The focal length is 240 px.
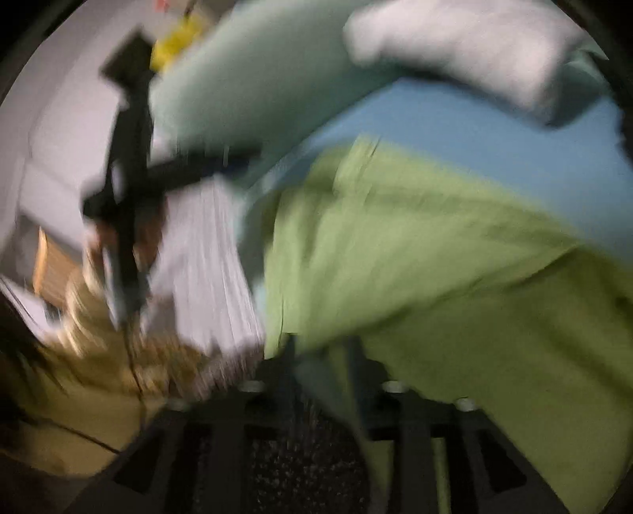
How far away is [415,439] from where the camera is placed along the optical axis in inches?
2.11

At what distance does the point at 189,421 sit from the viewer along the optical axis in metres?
0.061

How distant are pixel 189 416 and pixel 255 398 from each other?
24 mm

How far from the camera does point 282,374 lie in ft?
0.292

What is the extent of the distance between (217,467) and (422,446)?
0.056 m

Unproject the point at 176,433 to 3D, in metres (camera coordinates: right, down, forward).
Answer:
(-0.043, 0.049, 0.054)

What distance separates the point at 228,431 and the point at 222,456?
0.40 inches

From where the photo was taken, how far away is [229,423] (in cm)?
6.1

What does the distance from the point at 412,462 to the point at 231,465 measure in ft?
0.155

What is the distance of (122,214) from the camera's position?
0.145m

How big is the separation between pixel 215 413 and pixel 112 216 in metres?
0.174

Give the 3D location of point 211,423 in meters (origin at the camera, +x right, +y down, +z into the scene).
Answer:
(-0.033, 0.047, 0.061)

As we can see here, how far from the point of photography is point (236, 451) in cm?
5.1

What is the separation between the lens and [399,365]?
13.6 cm

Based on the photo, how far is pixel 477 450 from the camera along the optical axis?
4.6cm

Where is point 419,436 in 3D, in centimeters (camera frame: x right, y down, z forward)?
(3.0, 4.7, 5.5)

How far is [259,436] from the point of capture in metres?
0.065
